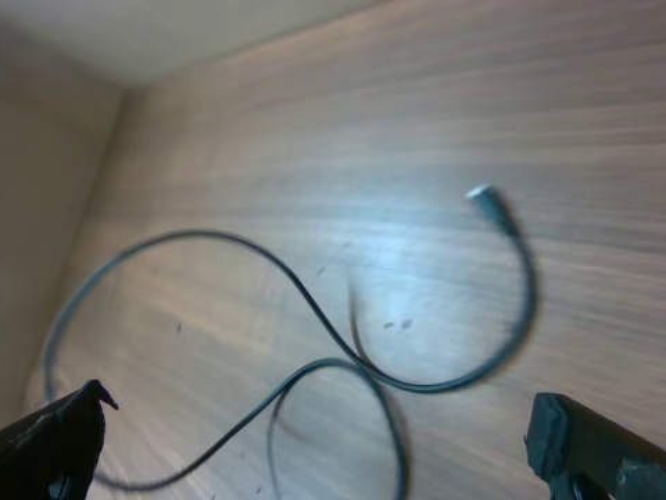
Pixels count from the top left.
(1) In 3D, how far are the fingertips from the small plug?
Solution: 0.273 meters.
